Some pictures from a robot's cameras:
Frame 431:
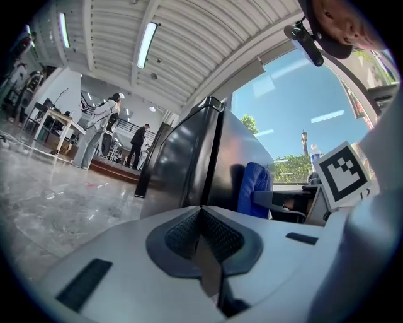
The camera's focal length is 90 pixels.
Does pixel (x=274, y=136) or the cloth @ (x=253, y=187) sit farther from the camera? pixel (x=274, y=136)
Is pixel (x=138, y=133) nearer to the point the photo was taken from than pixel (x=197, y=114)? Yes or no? no
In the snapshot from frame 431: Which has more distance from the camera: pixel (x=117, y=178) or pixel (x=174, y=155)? pixel (x=117, y=178)
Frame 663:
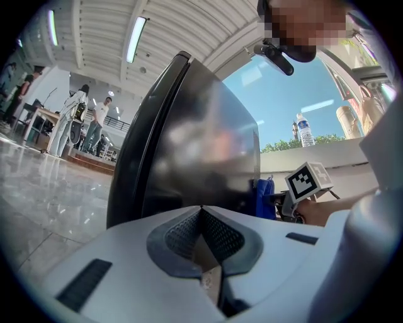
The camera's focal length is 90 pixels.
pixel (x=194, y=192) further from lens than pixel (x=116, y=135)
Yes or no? no
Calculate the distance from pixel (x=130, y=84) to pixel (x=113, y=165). 274.9 centimeters
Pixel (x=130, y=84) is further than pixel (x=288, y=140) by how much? 142.0 centimeters
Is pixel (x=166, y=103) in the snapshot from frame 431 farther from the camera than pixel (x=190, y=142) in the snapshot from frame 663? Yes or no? yes
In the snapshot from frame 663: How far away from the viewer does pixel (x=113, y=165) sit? 184.3 centimeters
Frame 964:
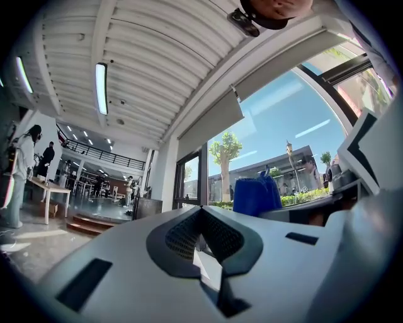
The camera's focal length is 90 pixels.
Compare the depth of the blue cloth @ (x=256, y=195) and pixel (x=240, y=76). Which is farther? pixel (x=240, y=76)
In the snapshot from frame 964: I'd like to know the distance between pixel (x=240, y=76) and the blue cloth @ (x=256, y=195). 166.1 centimeters
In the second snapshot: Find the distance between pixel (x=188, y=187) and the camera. 12.9 centimeters
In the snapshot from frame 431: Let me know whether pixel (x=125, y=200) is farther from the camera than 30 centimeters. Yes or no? yes
